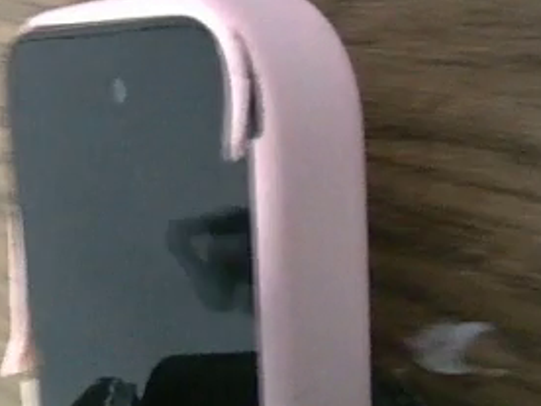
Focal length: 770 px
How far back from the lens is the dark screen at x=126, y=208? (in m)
0.093 meters.
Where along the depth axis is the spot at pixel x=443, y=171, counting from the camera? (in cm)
8.9 centimeters.
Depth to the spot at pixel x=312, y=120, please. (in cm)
7.3 centimeters.
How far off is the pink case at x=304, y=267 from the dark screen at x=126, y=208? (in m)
0.029 meters.
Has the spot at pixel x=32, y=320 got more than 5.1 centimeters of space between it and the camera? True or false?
True.
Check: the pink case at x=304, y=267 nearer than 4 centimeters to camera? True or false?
False.
